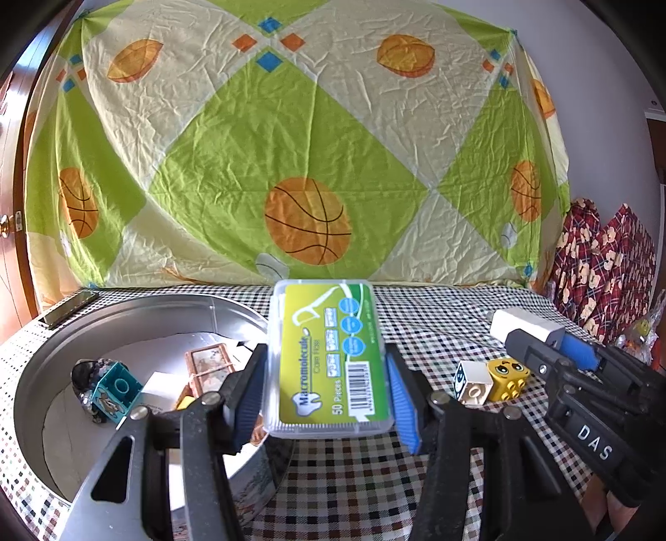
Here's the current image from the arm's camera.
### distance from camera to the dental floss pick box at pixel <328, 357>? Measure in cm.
10.3 cm.

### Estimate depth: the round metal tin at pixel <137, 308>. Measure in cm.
25.4 cm.

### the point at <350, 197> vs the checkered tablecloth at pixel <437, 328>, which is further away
The point at <350, 197>.

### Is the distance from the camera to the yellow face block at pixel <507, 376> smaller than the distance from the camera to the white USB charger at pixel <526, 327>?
No.

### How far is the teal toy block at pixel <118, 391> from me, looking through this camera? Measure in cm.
13.3 cm.

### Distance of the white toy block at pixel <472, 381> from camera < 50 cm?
Yes.

